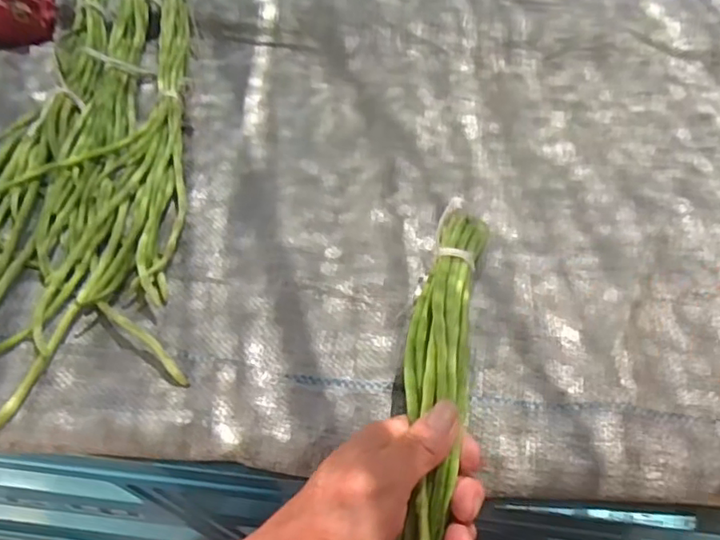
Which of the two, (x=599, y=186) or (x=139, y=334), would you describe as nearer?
(x=139, y=334)

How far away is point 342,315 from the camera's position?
17.68 inches

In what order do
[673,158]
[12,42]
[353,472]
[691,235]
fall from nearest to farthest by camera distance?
[353,472], [691,235], [673,158], [12,42]

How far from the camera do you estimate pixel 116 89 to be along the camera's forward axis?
606 mm

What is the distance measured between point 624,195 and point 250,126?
0.352 meters

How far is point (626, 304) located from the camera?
0.447 metres

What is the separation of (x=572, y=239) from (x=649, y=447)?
19.1 centimetres

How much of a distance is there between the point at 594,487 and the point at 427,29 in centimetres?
52.7

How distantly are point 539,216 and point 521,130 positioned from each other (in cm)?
12.5

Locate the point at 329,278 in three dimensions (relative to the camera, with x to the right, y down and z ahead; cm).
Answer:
(-2.4, 0.9, 47.0)

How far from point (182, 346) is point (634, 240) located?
37.0 cm

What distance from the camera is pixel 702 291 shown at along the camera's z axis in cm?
46.9

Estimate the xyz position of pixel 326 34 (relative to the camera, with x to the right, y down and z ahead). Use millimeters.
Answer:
(-38, -256, 698)

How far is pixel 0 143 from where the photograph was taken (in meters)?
0.548

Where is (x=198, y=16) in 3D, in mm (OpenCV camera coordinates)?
(-180, -280, 708)

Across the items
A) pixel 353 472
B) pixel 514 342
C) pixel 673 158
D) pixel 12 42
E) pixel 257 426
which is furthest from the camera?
pixel 12 42

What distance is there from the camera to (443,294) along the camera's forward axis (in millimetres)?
420

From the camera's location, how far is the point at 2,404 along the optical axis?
38.0 cm

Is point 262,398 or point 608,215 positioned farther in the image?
point 608,215

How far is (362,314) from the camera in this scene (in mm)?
451

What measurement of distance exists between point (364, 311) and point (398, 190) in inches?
5.27

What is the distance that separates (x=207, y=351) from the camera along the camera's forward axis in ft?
1.385

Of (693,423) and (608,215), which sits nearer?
(693,423)
